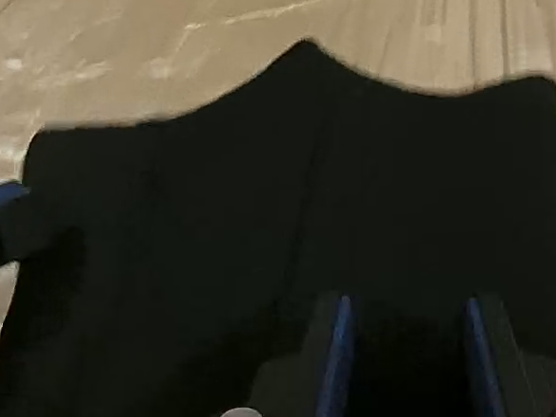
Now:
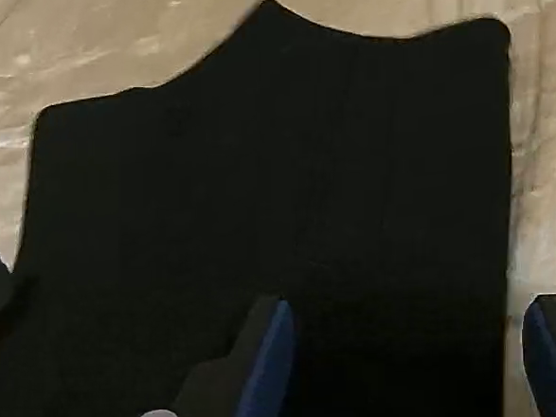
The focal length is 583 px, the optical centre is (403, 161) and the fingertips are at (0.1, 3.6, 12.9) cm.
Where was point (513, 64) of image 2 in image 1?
out of view
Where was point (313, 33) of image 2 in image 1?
[353, 79]
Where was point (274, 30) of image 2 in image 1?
[311, 71]
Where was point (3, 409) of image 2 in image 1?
out of view
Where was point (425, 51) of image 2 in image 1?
[476, 108]
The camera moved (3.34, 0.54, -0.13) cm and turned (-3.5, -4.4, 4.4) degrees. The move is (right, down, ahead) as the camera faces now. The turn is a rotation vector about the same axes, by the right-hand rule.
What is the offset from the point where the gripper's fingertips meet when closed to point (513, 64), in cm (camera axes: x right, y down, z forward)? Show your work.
In image 1: out of view, so can't triangulate
Estimated depth: about 19.6 cm
Right of the camera = (x - centre x) * depth / focal length = (513 - 403) * 19.6 / 583 = 3.7 cm
Down from the camera = (y - centre y) * depth / focal length = (64 - 161) * 19.6 / 583 = -3.3 cm
Offset = (right, down, depth) - fingertips = (3.7, -3.3, 19.6) - (0.1, 3.6, 12.9) = (3.6, -6.9, 6.7) cm
Would closing now pinch that exact spot? no
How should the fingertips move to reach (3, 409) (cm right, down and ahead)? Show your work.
In image 1: out of view, so can't triangulate
Estimated depth: about 16.3 cm
Right of the camera: about -14.7 cm
Down from the camera: about 9.1 cm
Offset = (right, down, depth) - fingertips = (-14.7, 9.1, 16.3) - (0.1, 3.6, 12.9) = (-14.8, 5.5, 3.4) cm
Would closing now pinch that exact spot? no
